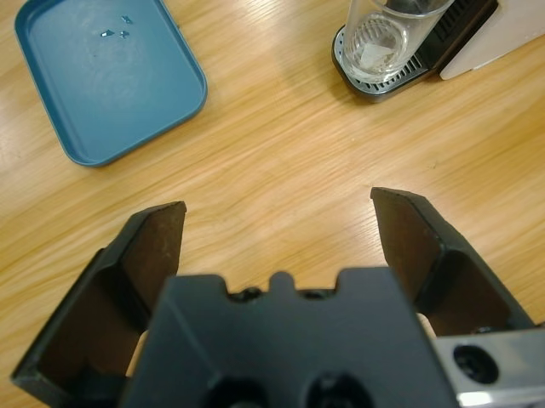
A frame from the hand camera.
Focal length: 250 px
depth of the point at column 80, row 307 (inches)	2.5
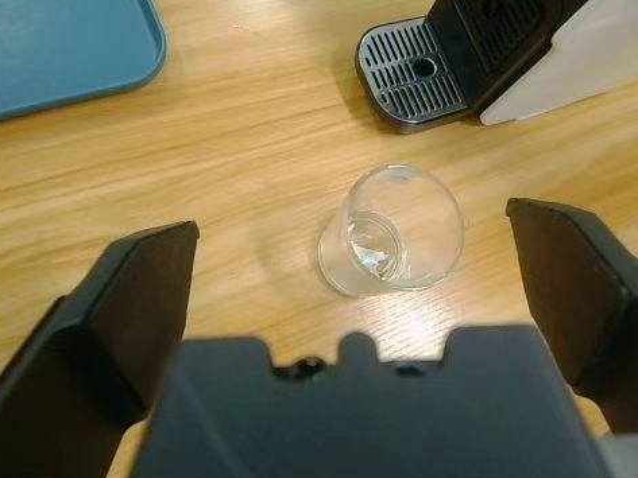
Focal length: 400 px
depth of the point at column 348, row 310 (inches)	11.1
